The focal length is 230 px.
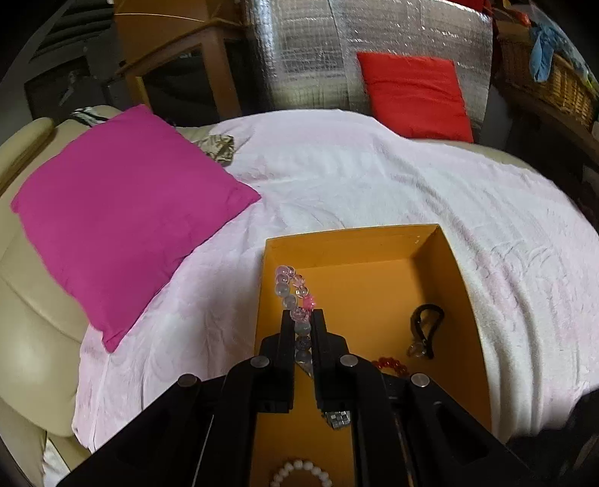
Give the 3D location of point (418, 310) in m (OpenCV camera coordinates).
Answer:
(0.131, 0.072, 0.225)

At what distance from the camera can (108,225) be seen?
10.04 inches

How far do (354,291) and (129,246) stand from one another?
1.029 feet

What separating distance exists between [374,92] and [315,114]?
31.2 cm

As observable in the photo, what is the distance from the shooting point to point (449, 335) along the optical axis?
0.188 m

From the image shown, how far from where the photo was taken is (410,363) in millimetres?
192

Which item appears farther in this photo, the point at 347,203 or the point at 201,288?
the point at 347,203

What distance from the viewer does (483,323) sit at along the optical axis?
0.662 feet

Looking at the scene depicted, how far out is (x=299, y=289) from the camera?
13.0cm

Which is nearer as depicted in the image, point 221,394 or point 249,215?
point 221,394

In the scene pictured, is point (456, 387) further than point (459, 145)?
No

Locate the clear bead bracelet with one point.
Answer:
(290, 285)

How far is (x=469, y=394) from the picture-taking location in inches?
5.26

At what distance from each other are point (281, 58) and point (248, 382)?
1.007 metres

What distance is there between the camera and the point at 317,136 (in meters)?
0.506

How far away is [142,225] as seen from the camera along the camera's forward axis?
0.288m

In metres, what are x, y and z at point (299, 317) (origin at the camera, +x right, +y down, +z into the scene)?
(0.000, 0.037, 0.113)

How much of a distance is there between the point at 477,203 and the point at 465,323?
290 millimetres
